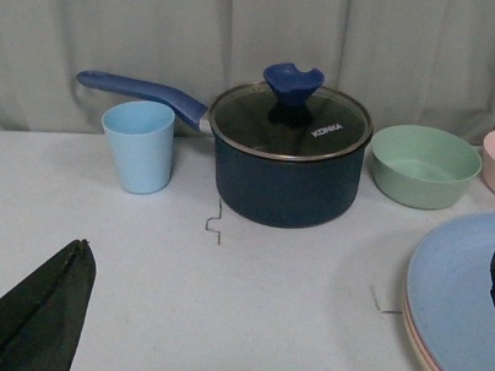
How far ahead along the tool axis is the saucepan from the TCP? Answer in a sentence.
Ignoring sideways offset, the saucepan is ahead of the fingertips along the tool axis by 30.7 cm.
